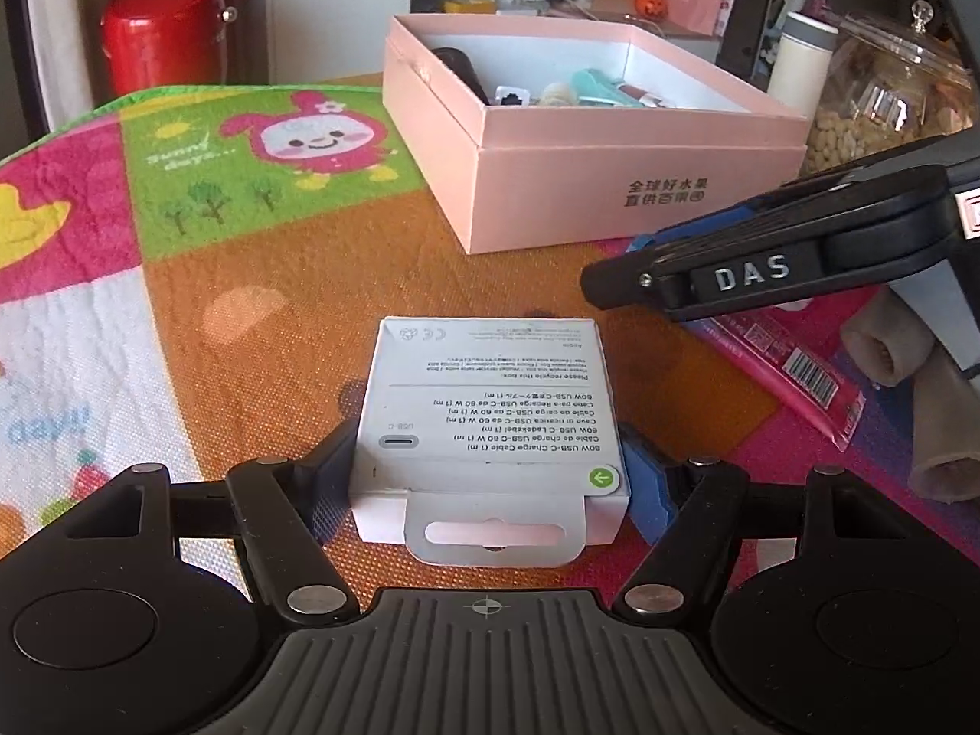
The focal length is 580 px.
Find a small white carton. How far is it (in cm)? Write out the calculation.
Position in the image: (489, 458)
Opposite edges: (357, 441), (618, 444)
Apparent size = sqrt((618 - 357)**2 + (444 - 441)**2) = 261 px
True size ~ 6.2 cm
Depth = focal length * true size / apparent size = 580 * 6.2 / 261 = 13.8 cm
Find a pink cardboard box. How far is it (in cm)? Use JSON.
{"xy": [514, 178], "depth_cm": 23.4}
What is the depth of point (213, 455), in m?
0.157
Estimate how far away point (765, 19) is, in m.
2.722
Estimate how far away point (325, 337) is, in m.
0.204
